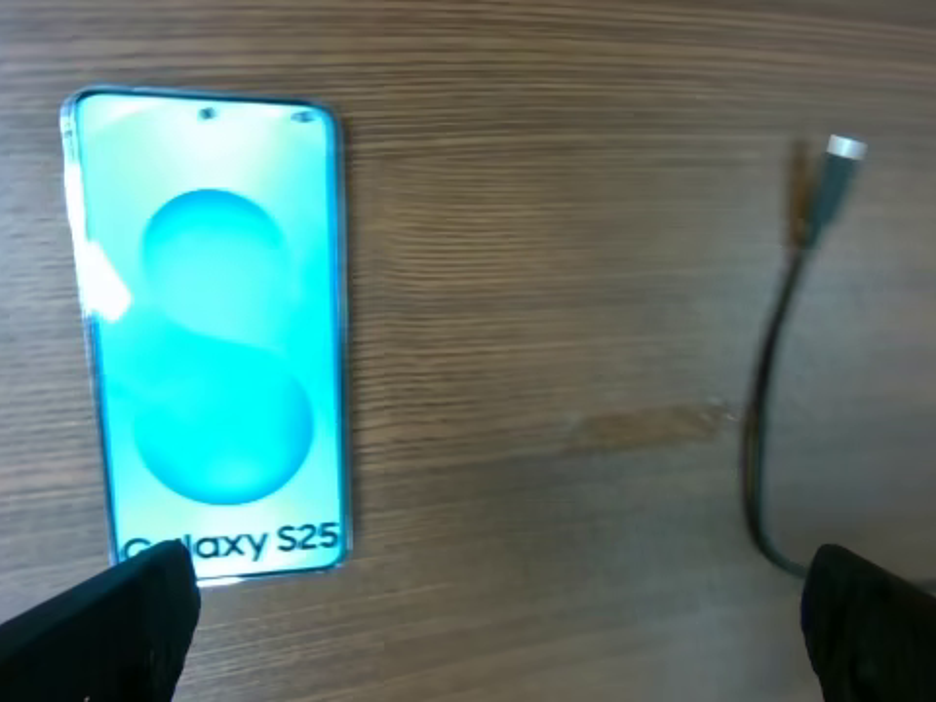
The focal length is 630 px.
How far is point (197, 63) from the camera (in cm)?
17.8
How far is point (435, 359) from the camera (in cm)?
21.2
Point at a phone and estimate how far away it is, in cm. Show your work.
Pixel: (203, 172)
Opposite edges: (198, 95), (222, 582)
Size in pixels = √((222 − 198)² + (582 − 95)²) = 488 px
Actual size ≈ 14.6 cm
Distance = focal length × actual size ÷ size in pixels = 630 × 14.6 ÷ 488 = 18.8 cm
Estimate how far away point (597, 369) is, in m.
0.229
